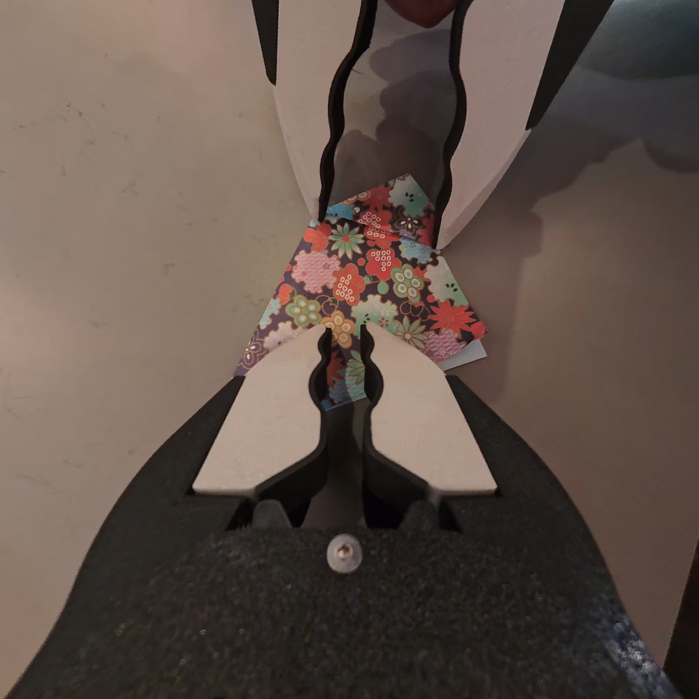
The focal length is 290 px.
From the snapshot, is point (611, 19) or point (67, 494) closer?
point (67, 494)

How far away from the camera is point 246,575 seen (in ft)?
0.15

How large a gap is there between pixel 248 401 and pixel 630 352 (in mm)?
172

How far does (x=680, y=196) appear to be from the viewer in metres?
0.15

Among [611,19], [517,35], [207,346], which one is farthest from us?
[611,19]

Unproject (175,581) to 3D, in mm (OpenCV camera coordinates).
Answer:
(-27, 36, 46)

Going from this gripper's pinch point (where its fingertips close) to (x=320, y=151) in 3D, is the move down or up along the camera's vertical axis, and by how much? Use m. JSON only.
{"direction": "up", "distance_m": 0.072}

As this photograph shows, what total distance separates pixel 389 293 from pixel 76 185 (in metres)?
0.19

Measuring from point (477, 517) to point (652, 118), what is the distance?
0.23 meters

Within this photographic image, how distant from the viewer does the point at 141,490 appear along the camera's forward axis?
0.204 feet

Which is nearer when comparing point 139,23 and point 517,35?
point 517,35

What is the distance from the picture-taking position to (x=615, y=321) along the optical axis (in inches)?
5.60

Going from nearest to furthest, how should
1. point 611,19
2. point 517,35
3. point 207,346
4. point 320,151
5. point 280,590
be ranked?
point 280,590 < point 517,35 < point 320,151 < point 207,346 < point 611,19

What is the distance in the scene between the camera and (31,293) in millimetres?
158

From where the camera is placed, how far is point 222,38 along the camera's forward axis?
0.600 feet

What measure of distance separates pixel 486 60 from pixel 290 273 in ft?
0.35

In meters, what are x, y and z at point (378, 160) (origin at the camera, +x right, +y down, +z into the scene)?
(0.016, -0.106, 0.164)

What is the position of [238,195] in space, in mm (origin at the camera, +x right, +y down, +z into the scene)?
(-62, -86, 164)

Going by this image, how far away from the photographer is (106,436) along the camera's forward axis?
0.469 feet

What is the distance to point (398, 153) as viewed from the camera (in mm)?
164

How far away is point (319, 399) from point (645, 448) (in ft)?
0.49

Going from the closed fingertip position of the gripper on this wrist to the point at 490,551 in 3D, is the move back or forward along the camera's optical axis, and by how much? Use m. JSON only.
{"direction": "back", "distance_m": 0.094}

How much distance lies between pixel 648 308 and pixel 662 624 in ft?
0.45

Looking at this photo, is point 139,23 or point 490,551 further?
point 139,23

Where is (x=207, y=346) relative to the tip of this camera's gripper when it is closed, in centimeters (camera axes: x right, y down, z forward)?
(-7.1, 0.8, 0.6)

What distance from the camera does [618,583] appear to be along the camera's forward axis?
123 millimetres

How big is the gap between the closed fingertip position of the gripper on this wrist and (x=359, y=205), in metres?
0.07
